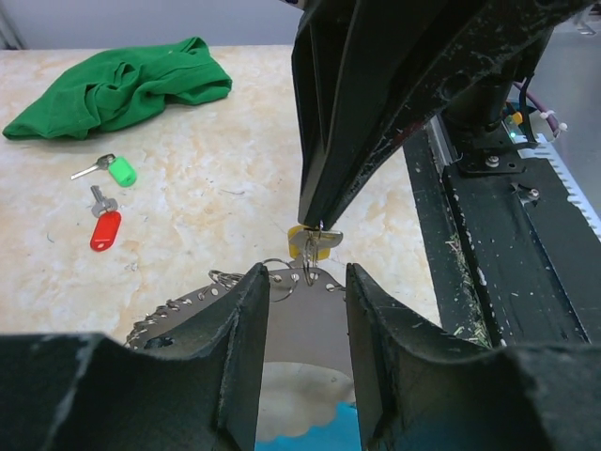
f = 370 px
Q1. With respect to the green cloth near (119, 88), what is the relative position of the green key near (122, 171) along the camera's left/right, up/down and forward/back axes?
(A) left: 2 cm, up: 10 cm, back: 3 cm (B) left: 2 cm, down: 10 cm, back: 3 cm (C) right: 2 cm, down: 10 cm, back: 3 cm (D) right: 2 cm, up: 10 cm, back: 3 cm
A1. C

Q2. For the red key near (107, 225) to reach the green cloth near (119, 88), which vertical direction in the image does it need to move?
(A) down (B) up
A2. B

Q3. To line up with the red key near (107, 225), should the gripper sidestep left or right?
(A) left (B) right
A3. A

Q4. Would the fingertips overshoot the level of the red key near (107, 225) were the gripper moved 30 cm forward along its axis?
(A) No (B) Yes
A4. B

